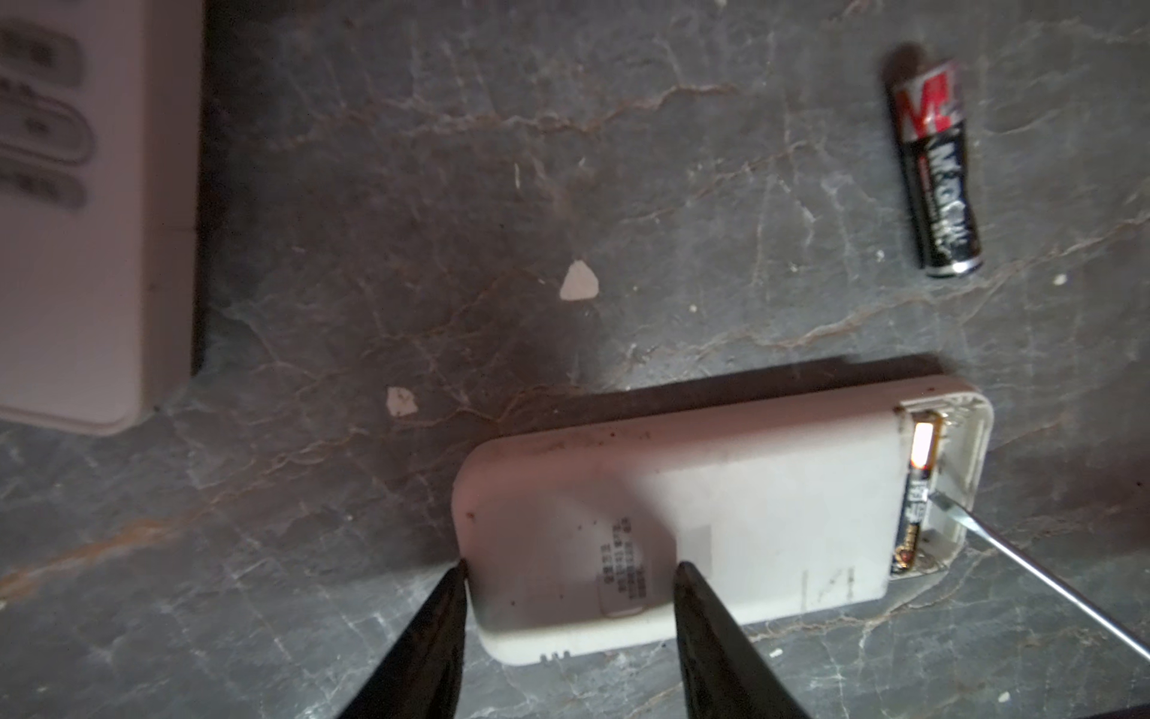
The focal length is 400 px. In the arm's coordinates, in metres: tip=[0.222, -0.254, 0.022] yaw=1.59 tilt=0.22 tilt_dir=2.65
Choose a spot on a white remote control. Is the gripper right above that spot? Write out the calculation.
White remote control: pixel (97, 63)
Going straight down, the gripper lands at: (566, 591)
Gap right in the image: about -0.067 m
Gap up in the image: about 0.097 m
Image right, in the arm's axes = (cos(yaw), sin(yaw)) = (cos(1.59), sin(1.59)) = (-0.019, 1.000)
Image up, in the arm's axes = (-sin(yaw), cos(yaw)) = (-1.000, -0.019)
Move = gap right * image right + gap up * image up = -0.067 * (-0.019, 1.000) + 0.097 * (-1.000, -0.019) = (-0.096, -0.069) m
New position = tip + move = (0.222, -0.254) + (-0.096, -0.069) = (0.126, -0.323) m
Length of the move = sqrt((-0.096)^2 + (-0.069)^2) = 0.118 m
Lined up (within 0.02 m)? 0.118 >= 0.02, so no
